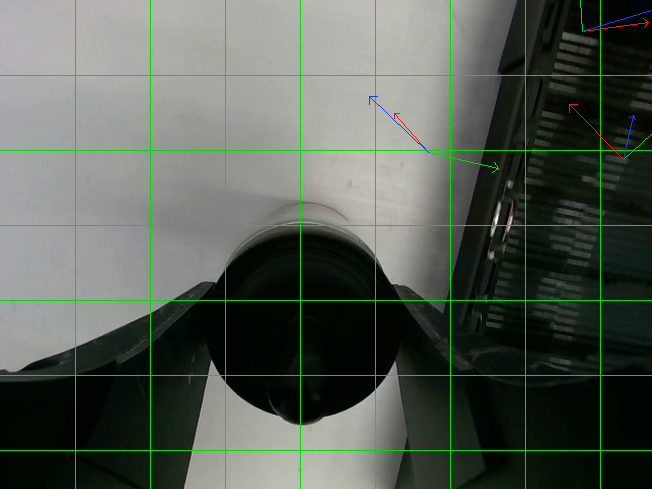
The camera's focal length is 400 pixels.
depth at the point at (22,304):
233 millimetres
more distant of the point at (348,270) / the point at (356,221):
the point at (356,221)
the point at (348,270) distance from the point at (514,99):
126 millimetres
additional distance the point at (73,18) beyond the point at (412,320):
96 millimetres
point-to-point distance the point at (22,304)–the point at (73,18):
162 millimetres
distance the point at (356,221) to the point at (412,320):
123 millimetres
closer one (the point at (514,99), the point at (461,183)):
the point at (514,99)
